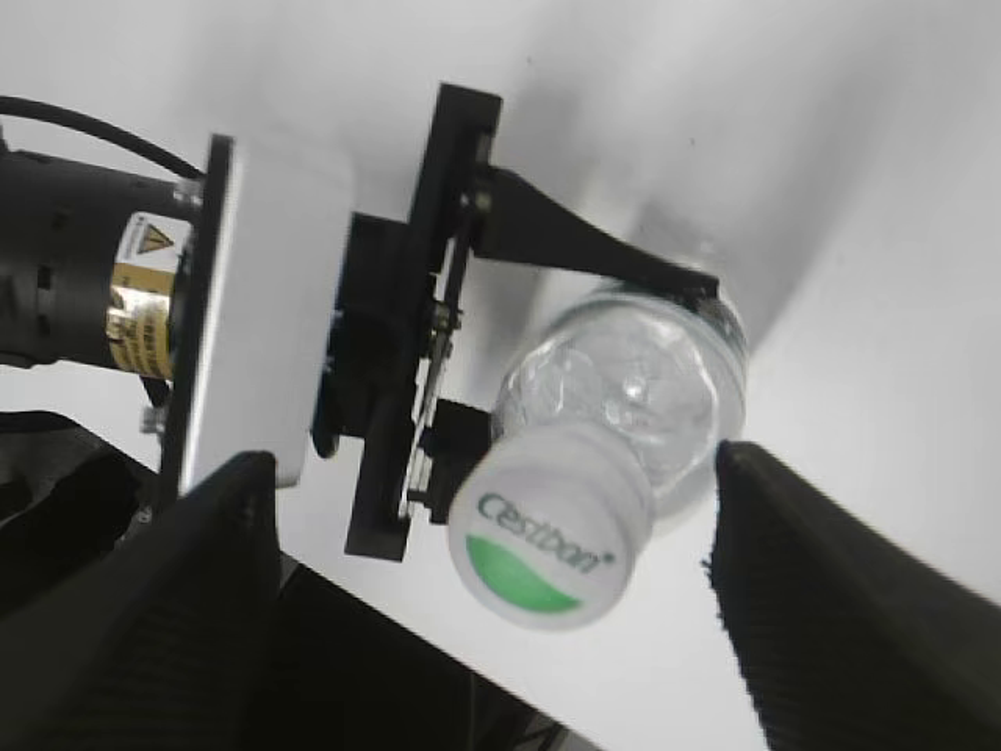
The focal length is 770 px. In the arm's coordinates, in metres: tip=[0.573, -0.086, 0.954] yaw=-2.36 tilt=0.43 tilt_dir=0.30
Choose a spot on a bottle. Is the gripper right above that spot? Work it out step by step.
Bottle: pixel (617, 410)
Going straight down, the gripper lands at: (503, 500)
Gap right in the image ≈ 0.005 m
Gap up in the image ≈ -0.004 m
Image right, in the arm's axes = (cos(yaw), sin(yaw)) = (cos(-2.36), sin(-2.36)) = (-0.710, -0.704)
Image up, in the arm's axes = (-sin(yaw), cos(yaw)) = (0.704, -0.710)
Move = gap right × image right + gap up × image up = 0.005 × (-0.710, -0.704) + (-0.004) × (0.704, -0.710) = (-0.006, -0.001) m
Target = tip + move = (0.573, -0.086) + (-0.006, -0.001) = (0.567, -0.087) m
Distance to move = √((-0.006)² + (-0.001)²) = 0.006 m
Lined up (within 0.02 m)? 0.006 < 0.02, so yes
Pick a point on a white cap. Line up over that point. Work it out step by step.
White cap: pixel (551, 520)
Going straight down, the gripper lands at: (503, 500)
Gap right in the image ≈ 0.008 m
Gap up in the image ≈ -0.003 m
Image right, in the arm's axes = (cos(yaw), sin(yaw)) = (cos(-2.36), sin(-2.36)) = (-0.710, -0.704)
Image up, in the arm's axes = (-sin(yaw), cos(yaw)) = (0.704, -0.710)
Move = gap right × image right + gap up × image up = 0.008 × (-0.710, -0.704) + (-0.003) × (0.704, -0.710) = (-0.008, -0.004) m
Target = tip + move = (0.573, -0.086) + (-0.008, -0.004) = (0.565, -0.090) m
Distance to move = √((-0.008)² + (-0.004)²) = 0.009 m
Lined up to begin with (within 0.02 m)? 0.009 < 0.02, so yes
